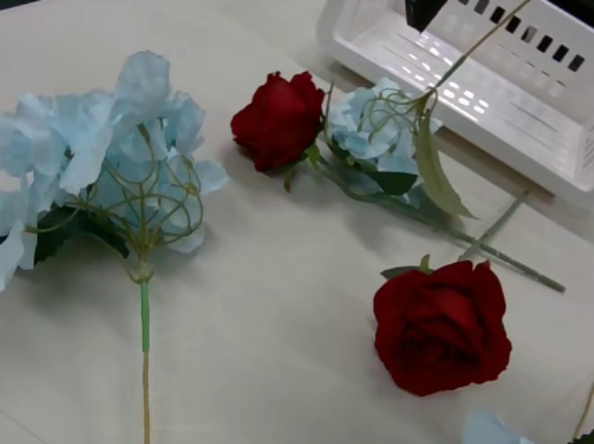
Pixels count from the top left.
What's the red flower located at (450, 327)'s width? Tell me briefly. Width-wise, the red flower located at (450, 327) comes in at 3.3in.
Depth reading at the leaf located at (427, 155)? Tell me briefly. The camera is separated from the leaf located at (427, 155) by 17.5in.
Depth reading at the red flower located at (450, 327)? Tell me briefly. The red flower located at (450, 327) is at a depth of 13.3in.
